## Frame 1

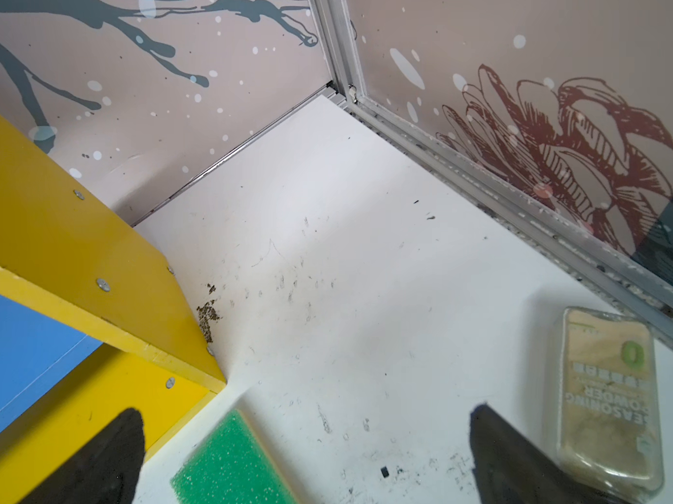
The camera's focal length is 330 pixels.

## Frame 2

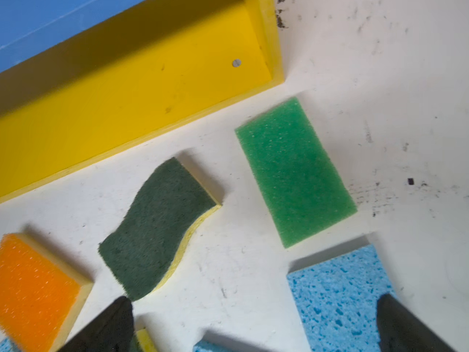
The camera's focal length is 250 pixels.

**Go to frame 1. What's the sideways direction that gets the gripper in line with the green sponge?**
Left

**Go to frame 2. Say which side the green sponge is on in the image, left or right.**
Right

